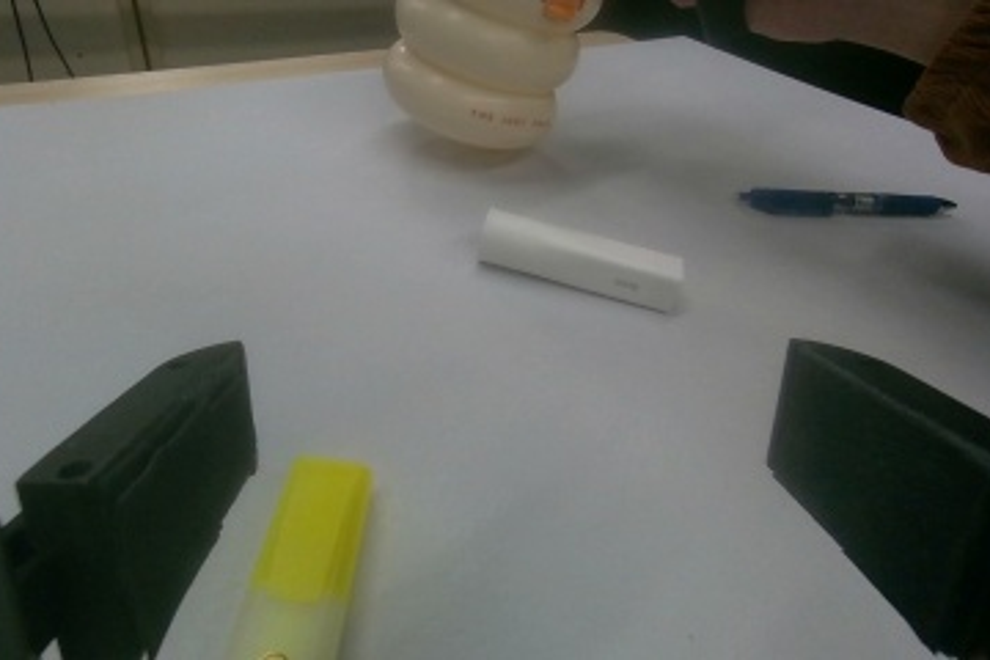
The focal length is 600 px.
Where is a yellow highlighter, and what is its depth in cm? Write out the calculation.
Location: (290, 625)
Endpoints: (262, 553), (353, 576)
Size in pixels = √((353 - 262)² + (576 - 553)²) = 94 px
True size ≈ 2.3 cm
Depth = focal length × true size / size in pixels = 600 × 2.3 / 94 = 14.7 cm
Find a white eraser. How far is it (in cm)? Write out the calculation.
Location: (589, 262)
Endpoints: (481, 235), (678, 286)
Size in pixels = √((678 - 481)² + (286 - 235)²) = 203 px
True size ≈ 8.7 cm
Depth = focal length × true size / size in pixels = 600 × 8.7 / 203 = 25.7 cm
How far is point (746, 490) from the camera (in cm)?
19.5
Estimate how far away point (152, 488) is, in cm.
6.8
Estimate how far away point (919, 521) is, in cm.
6.5
